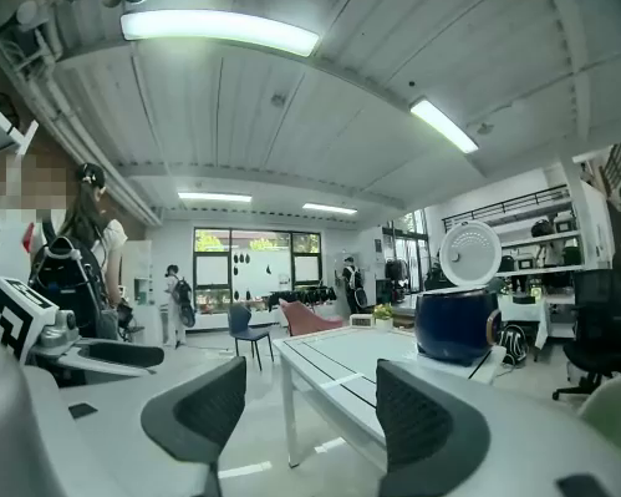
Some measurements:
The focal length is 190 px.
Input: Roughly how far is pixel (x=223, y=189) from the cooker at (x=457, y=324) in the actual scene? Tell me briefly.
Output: The direct distance between pixel (x=223, y=189) and the cooker at (x=457, y=324) works out to 364 cm.
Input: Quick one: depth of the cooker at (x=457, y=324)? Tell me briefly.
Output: The cooker at (x=457, y=324) sits 43 cm from the camera.
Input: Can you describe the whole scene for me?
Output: This is a wide-angle view of a bright indoor workspace with a white ceiling, strip lights and large windows at the back. A white table with a dark blue pot-like appliance and a small plant stands near the middle, with chairs behind it and shelves on the right. A few people wearing backpacks are standing around the room, and dark gripper fingers show at the bottom.
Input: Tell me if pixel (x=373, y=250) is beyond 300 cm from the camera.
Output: yes
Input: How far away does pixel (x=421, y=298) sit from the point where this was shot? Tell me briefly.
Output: The camera is separated from pixel (x=421, y=298) by 58 cm.
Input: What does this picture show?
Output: It shows a bright room with people, chairs, shelves and a white table, seen from a camera just behind a gripper's dark fingers.
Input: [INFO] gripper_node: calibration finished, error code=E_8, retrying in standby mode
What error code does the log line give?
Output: E_8
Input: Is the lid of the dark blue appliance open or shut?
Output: The lid is open.
